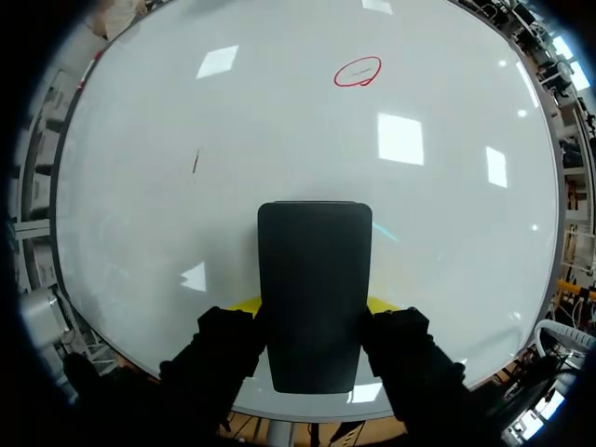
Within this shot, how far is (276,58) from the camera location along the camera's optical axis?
0.337 ft

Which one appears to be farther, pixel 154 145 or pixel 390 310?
pixel 154 145

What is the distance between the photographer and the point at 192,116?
10.7cm

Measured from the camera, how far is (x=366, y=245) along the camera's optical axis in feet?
0.268

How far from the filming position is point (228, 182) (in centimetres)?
11.0

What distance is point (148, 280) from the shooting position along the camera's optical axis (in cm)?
11.8

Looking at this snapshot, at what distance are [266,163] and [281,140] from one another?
0.054 ft

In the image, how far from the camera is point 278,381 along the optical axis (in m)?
0.083

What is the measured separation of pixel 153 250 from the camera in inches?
4.55

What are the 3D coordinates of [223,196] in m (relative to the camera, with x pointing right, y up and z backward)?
(-0.053, 0.017, -0.111)

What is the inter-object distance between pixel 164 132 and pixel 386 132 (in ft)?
0.527

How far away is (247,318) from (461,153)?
169mm

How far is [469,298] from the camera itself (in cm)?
11.1

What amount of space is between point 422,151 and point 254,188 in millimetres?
108

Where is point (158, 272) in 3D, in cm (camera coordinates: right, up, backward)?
(-11.7, -3.8, -11.7)

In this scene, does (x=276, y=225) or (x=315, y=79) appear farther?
(x=315, y=79)

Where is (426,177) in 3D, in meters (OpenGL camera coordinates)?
(0.074, 0.030, -0.107)

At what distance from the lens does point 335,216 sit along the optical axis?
0.080 metres

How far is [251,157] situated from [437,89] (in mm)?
148

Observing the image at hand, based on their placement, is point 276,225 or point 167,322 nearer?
point 276,225

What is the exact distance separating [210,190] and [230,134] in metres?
0.038
